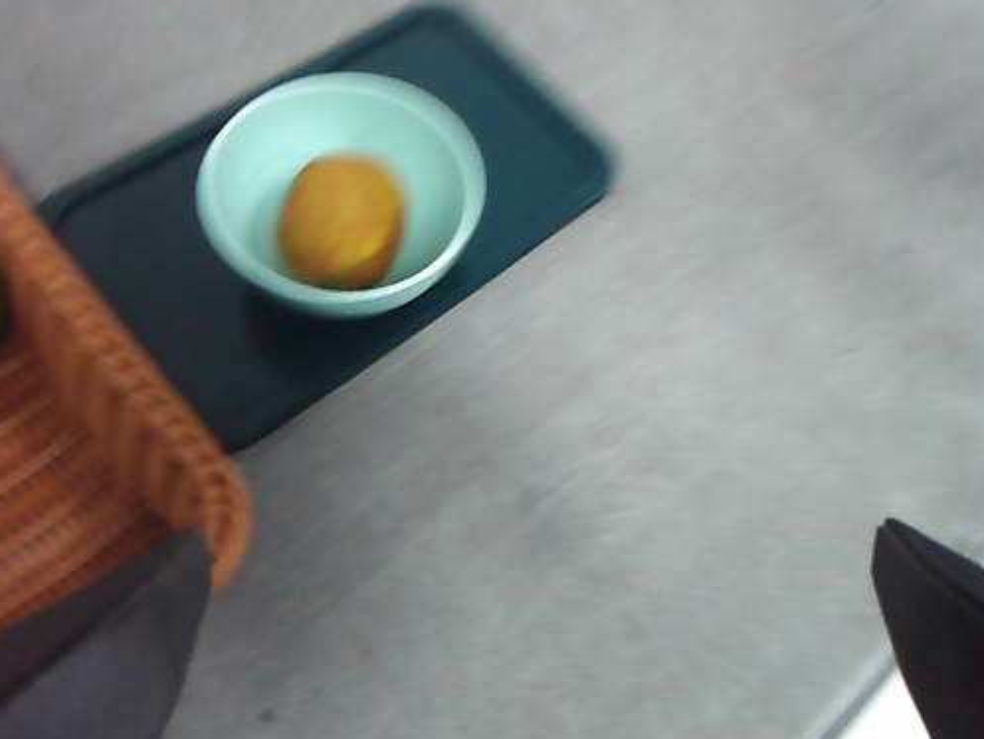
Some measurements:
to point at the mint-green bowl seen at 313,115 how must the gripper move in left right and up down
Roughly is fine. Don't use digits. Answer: Left by five inches, up by one inch
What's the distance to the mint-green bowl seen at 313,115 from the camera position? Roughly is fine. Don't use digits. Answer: Eighteen inches
